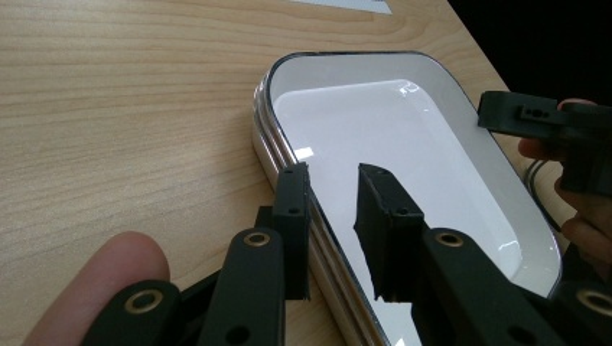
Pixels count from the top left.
Query: What is the distance between the camera and the spot at pixel <186, 94>, in cm? Number only.
Result: 14
Query: Estimate the true distance between the spot at pixel <186, 94> and the spot at pixel <159, 126>. (Unit: cm) Number only.
Result: 2
Query: how far behind the spot at pixel <45, 222>, depth-wise, is the spot at pixel <442, 173>, in cm? Number only.
Result: 10
